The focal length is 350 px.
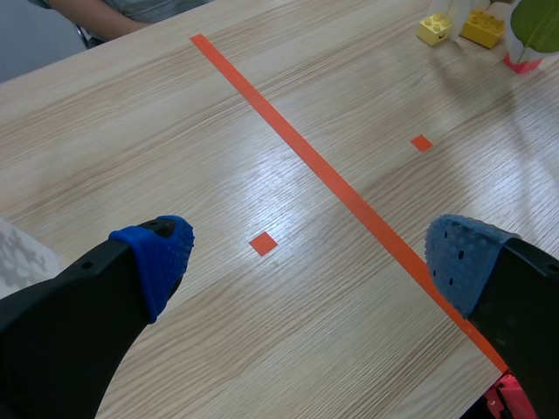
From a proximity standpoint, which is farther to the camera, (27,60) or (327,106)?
(27,60)

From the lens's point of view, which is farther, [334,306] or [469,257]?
[334,306]

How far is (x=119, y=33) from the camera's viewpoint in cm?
65.5

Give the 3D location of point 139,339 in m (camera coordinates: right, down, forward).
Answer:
(-0.121, 0.104, 0.289)

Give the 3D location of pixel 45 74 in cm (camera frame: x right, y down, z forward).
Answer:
(-30.6, -18.4, 43.9)

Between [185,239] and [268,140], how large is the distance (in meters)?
0.290

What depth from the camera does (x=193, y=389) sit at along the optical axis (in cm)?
27.2

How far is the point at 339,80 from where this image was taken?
16.87 inches

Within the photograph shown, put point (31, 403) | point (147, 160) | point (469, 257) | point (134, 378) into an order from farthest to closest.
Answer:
point (147, 160) → point (134, 378) → point (469, 257) → point (31, 403)

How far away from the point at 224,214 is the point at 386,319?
0.591 feet

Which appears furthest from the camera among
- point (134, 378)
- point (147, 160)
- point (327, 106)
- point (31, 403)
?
point (327, 106)

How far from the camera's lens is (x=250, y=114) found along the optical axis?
40.4 cm

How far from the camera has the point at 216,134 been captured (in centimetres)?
39.0

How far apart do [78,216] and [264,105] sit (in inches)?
9.34

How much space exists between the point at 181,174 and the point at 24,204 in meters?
0.162

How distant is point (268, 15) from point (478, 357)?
19.41 inches

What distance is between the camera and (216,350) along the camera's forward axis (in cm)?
28.5

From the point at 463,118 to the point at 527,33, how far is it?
0.116 metres

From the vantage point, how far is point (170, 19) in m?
0.489

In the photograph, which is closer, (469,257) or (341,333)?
(469,257)

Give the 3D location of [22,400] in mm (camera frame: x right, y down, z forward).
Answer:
(-47, 33, 61)

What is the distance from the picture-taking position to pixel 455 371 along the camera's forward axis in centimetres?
27.6

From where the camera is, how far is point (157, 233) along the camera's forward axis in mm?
100
